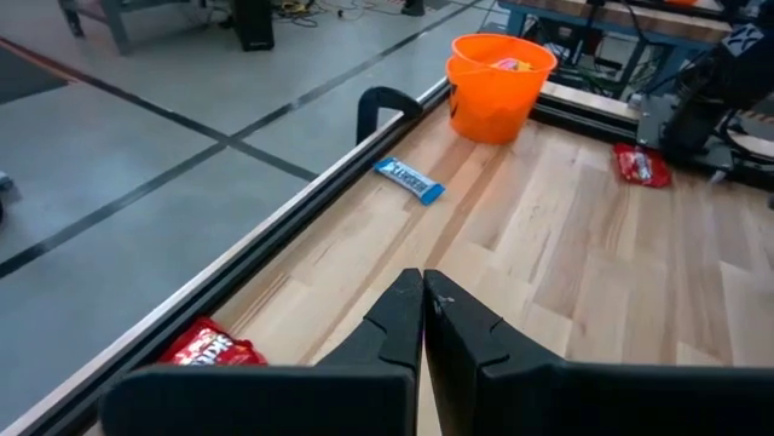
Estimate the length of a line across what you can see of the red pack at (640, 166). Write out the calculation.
Real size ≈ 7.5 cm
Opposite edges: (615, 160), (669, 173)
Apparent size = sqrt((669 - 615)^2 + (173 - 160)^2) = 56 px
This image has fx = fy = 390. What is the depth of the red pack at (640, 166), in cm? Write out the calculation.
Depth = focal length * real size / apparent size = 390 * 7.5 / 56 = 52.2 cm
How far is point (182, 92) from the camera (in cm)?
249.0
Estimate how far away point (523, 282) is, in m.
0.388
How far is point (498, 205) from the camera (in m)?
0.475
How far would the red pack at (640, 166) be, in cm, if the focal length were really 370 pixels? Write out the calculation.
Depth = focal length * real size / apparent size = 370 * 7.5 / 56 = 49.6 cm
